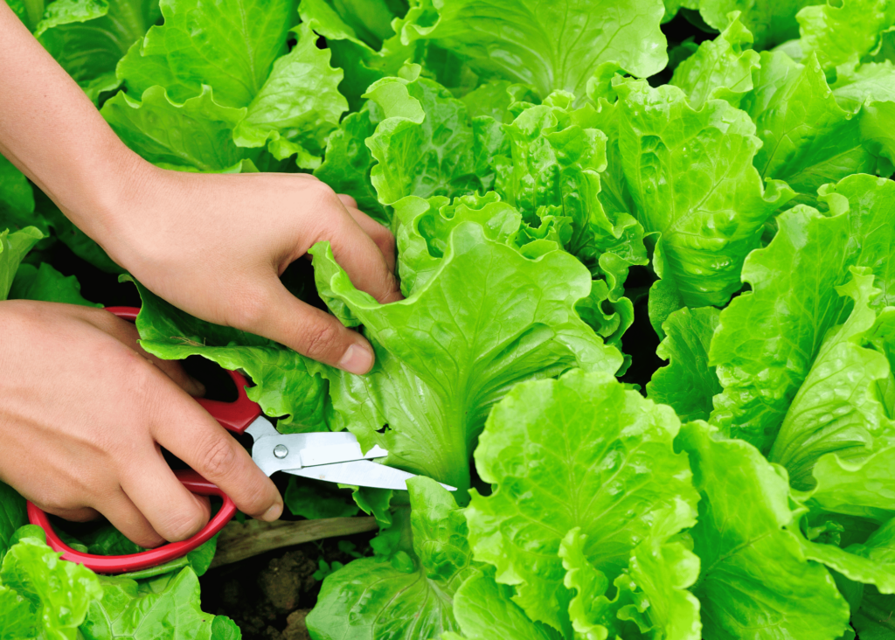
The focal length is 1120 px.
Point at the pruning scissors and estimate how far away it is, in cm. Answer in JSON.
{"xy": [264, 454], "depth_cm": 50.1}
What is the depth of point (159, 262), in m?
0.464
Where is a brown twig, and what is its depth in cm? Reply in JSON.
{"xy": [281, 535], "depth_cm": 55.7}
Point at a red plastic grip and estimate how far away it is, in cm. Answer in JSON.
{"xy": [189, 479], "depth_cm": 49.3}
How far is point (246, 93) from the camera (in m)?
0.568
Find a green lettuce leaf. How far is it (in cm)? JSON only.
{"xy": [458, 352], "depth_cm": 45.5}
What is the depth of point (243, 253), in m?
0.460
